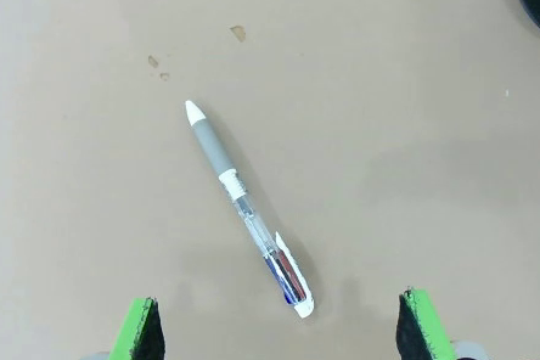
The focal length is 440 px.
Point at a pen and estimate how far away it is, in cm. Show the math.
Location: (274, 251)
Opposite edges: (190, 101), (309, 314)
Apparent span = √((309 - 190)² + (314 - 101)²) = 244 px
Actual span ≈ 13.8 cm
Distance from the camera = focal length × actual span / apparent span = 440 × 13.8 / 244 = 24.9 cm
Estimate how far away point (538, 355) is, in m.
0.21
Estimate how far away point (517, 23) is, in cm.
23.8
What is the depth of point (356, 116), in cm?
24.6
